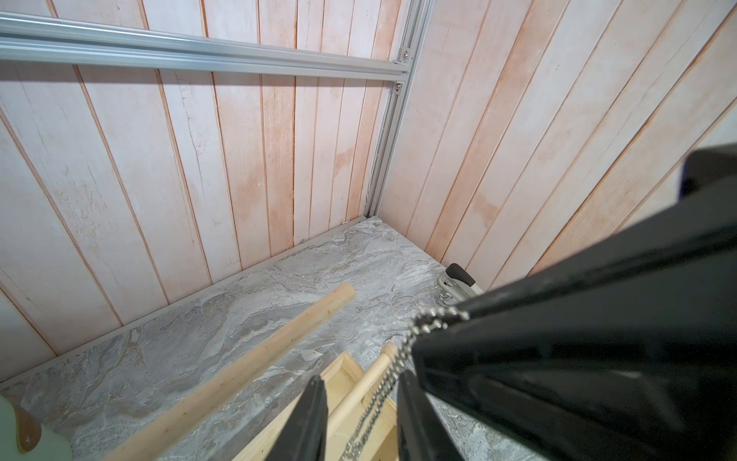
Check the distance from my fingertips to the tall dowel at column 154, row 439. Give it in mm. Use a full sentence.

From the fingertips, the distance to the tall dowel at column 154, row 439 comes to 136 mm.

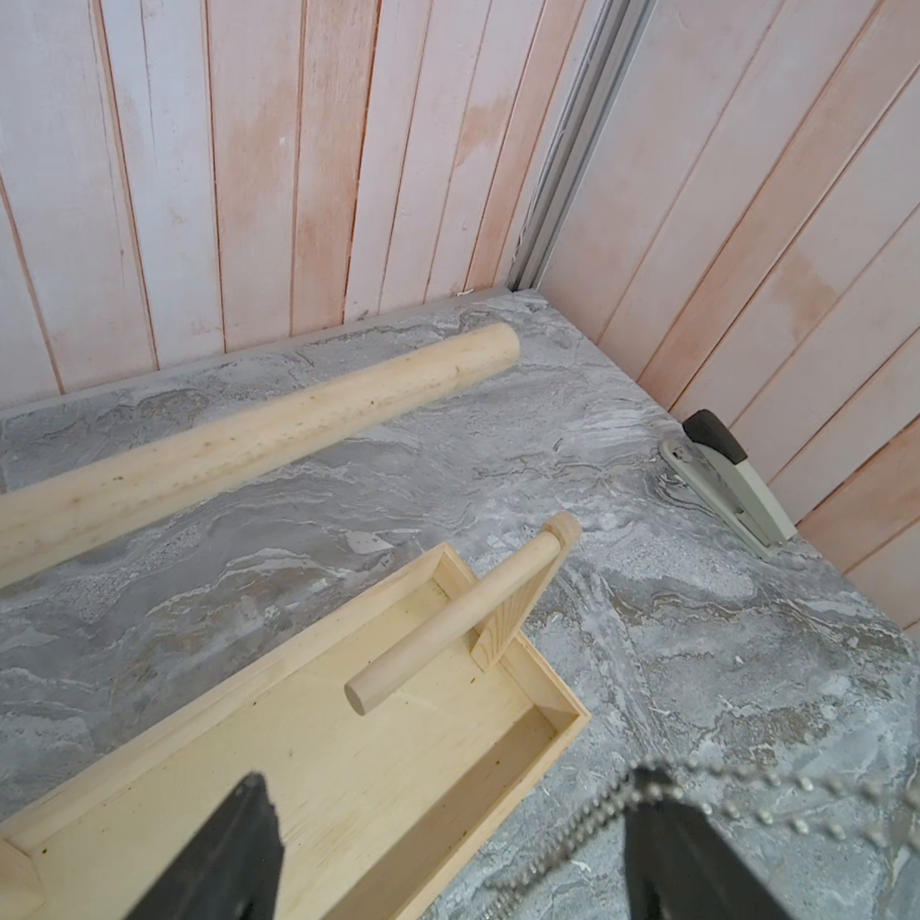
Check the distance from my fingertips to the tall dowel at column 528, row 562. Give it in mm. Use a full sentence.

From the fingertips, the distance to the tall dowel at column 528, row 562 comes to 191 mm.

